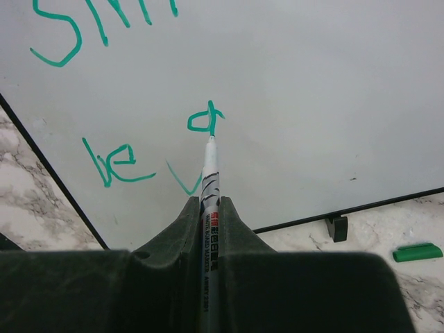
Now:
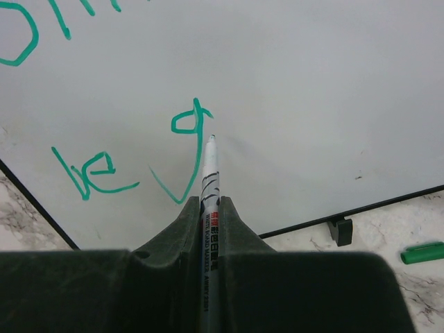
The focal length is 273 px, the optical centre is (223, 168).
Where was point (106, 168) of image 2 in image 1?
[128, 159]
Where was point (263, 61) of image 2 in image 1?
[271, 70]
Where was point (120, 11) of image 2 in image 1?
[151, 24]
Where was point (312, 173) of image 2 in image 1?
[311, 172]
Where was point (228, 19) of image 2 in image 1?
[242, 33]
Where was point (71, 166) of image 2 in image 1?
[97, 156]
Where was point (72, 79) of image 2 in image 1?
[105, 79]
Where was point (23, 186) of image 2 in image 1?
[54, 172]
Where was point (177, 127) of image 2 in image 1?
[192, 125]
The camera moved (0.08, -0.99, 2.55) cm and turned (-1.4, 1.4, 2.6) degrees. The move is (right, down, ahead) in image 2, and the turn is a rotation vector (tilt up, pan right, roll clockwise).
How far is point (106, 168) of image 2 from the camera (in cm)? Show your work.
Match in image 1: (128, 159)
Lens distortion: small
With the camera's turn undone = (128, 159) rotated by (1.4, -1.4, -2.6) degrees = (120, 157)
Disparity in x = 120 - 106 = 14 px
Pixels from centre = 120 - 223 = -103 px
Depth = (focal length * move right - pixels from centre * move ahead) / disparity = (273 * 0.08 - (-103) * 2.55) / 14 = (21.84 - (-262.65)) / 14 = 284.49 / 14 = 20.3 cm
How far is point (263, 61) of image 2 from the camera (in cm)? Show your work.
Match in image 1: (271, 70)
Lens distortion: small
With the camera's turn undone = (271, 70) rotated by (1.4, -1.4, -2.6) degrees = (260, 61)
Disparity in x = 260 - 263 = -3 px, too small to triangulate
Estimated depth: about 17.6 cm
